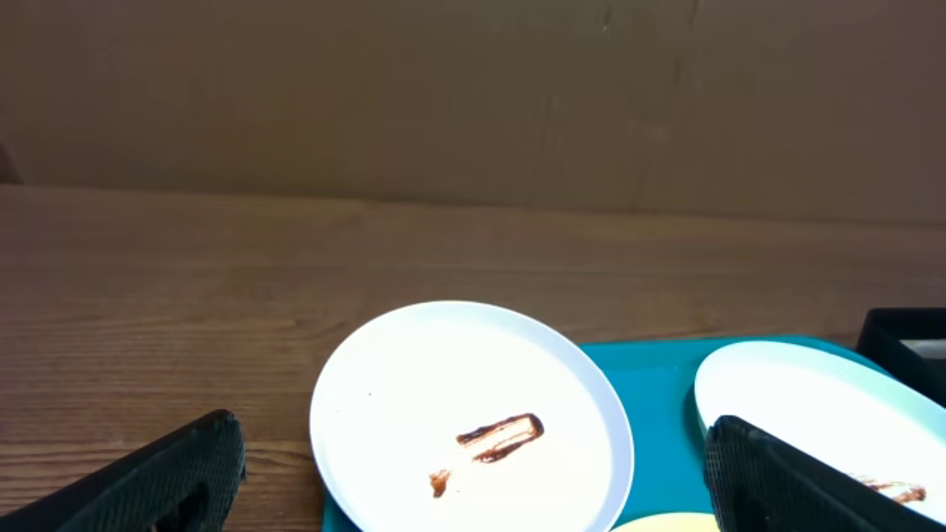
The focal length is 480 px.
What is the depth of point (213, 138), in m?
0.560
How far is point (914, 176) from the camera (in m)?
0.655
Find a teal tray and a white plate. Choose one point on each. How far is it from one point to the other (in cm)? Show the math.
Teal tray: pixel (648, 368), depth: about 36.2 cm
White plate: pixel (448, 367), depth: about 32.0 cm
Offset in the image plane: about 14.9 cm
Depth offset = 36.2 - 32.0 = 4.2 cm
Straight-line distance = sqrt(offset in the image plane^2 + depth offset^2) = sqrt(14.9^2 + 4.2^2) = 15.5 cm
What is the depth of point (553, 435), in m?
0.287
